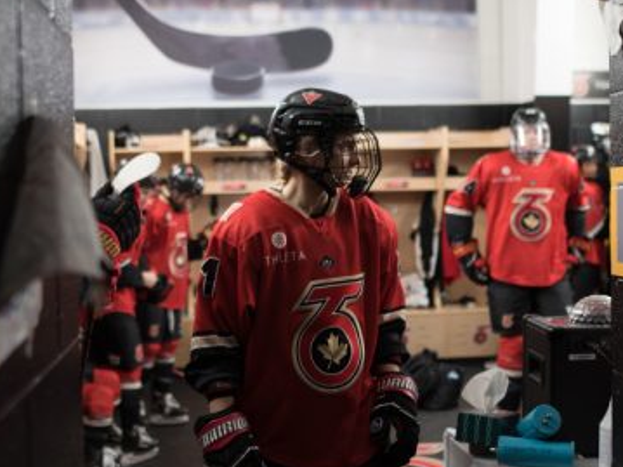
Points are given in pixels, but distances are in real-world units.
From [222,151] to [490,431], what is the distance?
5593 millimetres

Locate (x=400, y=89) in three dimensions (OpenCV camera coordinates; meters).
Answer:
(0.89, -1.45, 8.44)

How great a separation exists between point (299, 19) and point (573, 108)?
2828 millimetres

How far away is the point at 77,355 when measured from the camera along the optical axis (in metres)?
1.57

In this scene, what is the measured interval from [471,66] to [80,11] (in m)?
3.91

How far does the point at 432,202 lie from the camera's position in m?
8.12

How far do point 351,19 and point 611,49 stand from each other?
20.7 ft

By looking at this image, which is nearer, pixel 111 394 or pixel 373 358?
pixel 373 358

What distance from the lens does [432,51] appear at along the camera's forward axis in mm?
8502

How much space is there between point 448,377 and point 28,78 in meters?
5.21

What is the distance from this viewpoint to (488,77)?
27.8ft

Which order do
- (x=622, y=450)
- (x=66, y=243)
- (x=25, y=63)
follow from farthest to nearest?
(x=622, y=450)
(x=25, y=63)
(x=66, y=243)

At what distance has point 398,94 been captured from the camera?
843 cm

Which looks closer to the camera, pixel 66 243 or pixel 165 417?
pixel 66 243

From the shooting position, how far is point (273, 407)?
7.63ft

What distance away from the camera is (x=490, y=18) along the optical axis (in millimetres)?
8458

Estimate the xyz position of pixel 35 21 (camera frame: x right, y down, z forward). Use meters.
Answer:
(-0.40, -0.31, 1.19)

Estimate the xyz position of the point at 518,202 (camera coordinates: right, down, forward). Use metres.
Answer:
(1.32, -0.20, 5.40)

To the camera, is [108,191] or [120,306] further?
[120,306]

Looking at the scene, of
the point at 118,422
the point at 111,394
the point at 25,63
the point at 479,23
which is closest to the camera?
the point at 25,63

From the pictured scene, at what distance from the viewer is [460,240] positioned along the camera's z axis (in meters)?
5.68

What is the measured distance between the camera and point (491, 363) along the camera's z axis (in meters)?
7.62

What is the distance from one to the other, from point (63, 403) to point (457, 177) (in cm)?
704
